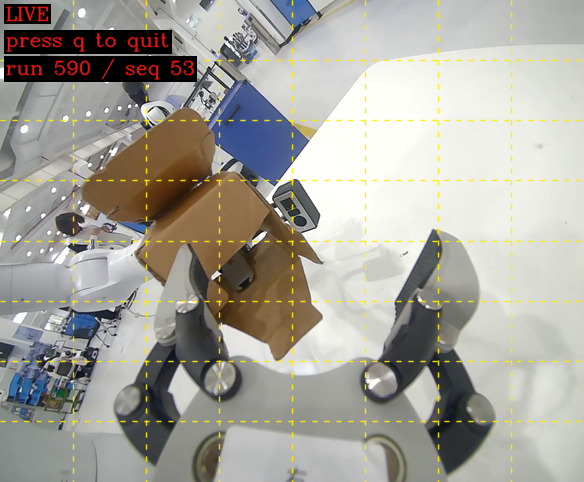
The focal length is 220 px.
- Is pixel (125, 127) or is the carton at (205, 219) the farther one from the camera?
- Pixel (125, 127)
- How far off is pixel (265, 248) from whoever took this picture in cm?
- 20.9 cm
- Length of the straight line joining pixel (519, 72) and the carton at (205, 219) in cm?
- 49.1 cm
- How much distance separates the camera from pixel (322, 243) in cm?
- 43.6 cm
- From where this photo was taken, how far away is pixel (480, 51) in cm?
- 38.4 cm
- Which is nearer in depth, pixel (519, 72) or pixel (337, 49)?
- Pixel (519, 72)
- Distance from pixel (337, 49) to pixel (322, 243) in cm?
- 354.8 cm
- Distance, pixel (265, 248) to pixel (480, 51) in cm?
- 53.1 cm
